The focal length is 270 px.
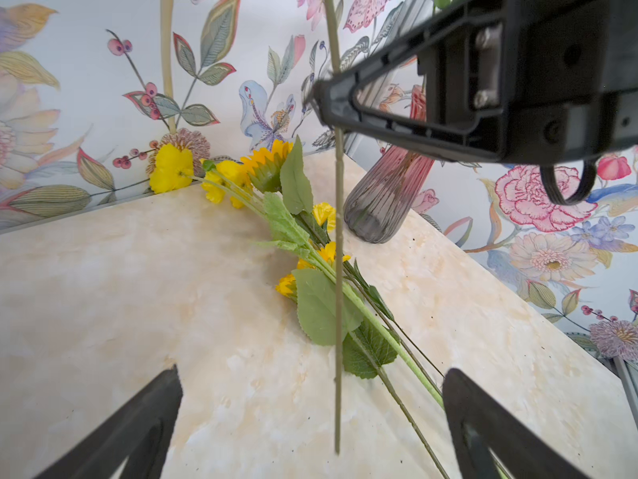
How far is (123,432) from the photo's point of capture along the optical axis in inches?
2.68

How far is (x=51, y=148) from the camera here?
24.4 cm

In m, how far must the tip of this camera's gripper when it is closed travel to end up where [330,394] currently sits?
0.199

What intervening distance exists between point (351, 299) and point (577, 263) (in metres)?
0.559

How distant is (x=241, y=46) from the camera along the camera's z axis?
326 millimetres

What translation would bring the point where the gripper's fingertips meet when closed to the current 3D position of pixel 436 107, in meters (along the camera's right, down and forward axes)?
(0.054, -0.103, 0.023)

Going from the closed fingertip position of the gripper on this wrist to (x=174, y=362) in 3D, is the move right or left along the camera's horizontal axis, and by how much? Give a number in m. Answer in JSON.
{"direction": "left", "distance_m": 0.123}

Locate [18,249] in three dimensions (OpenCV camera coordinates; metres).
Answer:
(-0.271, 0.008, 0.235)

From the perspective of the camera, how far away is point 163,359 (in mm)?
229

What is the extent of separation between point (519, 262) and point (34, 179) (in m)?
0.818

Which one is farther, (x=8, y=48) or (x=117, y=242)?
(x=117, y=242)

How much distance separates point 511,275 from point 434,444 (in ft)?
1.620

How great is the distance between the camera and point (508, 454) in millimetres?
67

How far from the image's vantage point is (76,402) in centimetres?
19.0

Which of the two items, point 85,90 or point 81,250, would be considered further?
point 81,250

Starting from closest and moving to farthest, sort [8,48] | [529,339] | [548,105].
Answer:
[548,105]
[8,48]
[529,339]

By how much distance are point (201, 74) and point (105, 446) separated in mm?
347

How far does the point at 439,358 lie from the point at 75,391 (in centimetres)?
37.8

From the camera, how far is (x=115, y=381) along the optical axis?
0.206m

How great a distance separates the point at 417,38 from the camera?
0.100 metres

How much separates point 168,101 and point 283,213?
184mm

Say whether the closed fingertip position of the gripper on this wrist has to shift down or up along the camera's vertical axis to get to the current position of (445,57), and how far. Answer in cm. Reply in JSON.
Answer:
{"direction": "up", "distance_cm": 11.6}

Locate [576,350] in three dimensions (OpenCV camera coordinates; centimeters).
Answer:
(48.1, 19.3, 51.7)

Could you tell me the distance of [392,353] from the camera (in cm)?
29.1

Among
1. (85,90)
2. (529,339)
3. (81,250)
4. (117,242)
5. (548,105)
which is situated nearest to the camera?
(548,105)

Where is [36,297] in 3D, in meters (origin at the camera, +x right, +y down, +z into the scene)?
(-0.236, 0.045, 0.218)

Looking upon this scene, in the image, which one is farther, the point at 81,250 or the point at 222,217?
the point at 222,217
